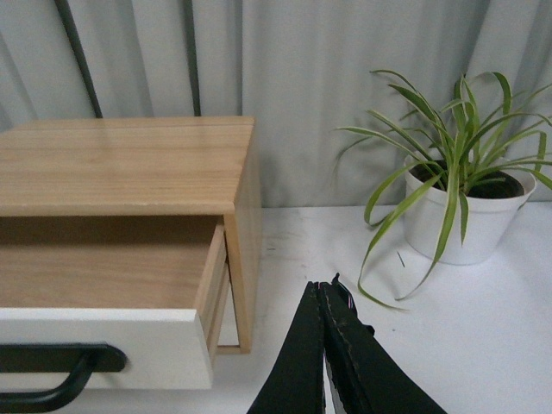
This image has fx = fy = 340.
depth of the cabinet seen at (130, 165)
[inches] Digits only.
14.4
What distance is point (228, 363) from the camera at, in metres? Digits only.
0.392
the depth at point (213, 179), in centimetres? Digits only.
33.0
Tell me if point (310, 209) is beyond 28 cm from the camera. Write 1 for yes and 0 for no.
1
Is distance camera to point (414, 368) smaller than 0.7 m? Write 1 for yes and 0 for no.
1
